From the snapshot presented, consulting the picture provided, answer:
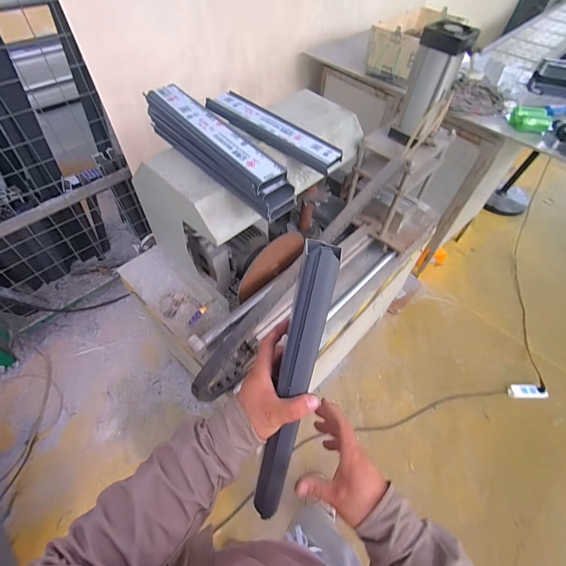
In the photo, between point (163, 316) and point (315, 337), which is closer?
point (315, 337)

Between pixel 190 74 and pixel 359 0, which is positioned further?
pixel 359 0

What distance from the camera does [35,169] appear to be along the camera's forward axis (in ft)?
4.071

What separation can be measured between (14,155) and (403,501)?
1.572m

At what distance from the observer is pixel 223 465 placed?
37.0cm

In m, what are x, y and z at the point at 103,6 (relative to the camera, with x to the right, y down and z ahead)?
(-0.586, -0.901, 1.021)

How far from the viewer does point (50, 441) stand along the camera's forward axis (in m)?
1.357

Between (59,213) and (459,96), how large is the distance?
1.830 m

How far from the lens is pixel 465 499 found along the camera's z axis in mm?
1251

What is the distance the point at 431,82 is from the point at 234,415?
0.853 m

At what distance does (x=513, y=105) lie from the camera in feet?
4.291

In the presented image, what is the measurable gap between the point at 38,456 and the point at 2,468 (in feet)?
0.400

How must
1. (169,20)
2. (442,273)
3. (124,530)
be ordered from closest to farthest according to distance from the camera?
(124,530) < (169,20) < (442,273)

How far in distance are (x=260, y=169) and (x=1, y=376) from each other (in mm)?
1710

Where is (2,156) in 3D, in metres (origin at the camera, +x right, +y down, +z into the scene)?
(-1.027, -0.462, 1.146)

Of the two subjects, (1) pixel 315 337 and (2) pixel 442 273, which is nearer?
(1) pixel 315 337

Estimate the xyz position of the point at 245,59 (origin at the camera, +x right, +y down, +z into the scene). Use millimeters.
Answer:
(-180, -1058, 1483)

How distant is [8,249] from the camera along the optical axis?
126.4 cm

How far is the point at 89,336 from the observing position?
1.665 m

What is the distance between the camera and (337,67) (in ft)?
5.470

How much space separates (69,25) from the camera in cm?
97.1

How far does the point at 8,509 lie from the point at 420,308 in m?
2.094

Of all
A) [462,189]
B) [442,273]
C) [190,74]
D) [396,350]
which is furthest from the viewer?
[442,273]
